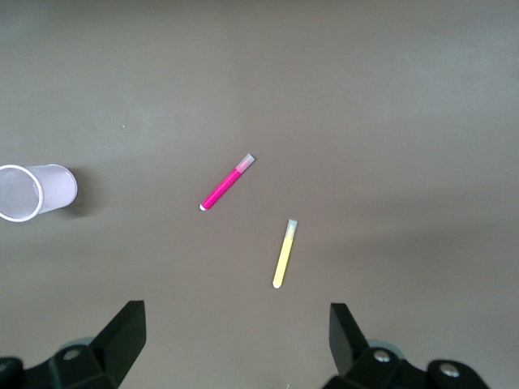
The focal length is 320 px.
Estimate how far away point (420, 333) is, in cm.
60.1
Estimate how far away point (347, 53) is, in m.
0.538
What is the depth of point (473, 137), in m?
0.550
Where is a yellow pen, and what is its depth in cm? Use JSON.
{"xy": [293, 223], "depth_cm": 57.8}
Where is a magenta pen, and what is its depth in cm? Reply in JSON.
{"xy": [237, 172], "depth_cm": 56.3}
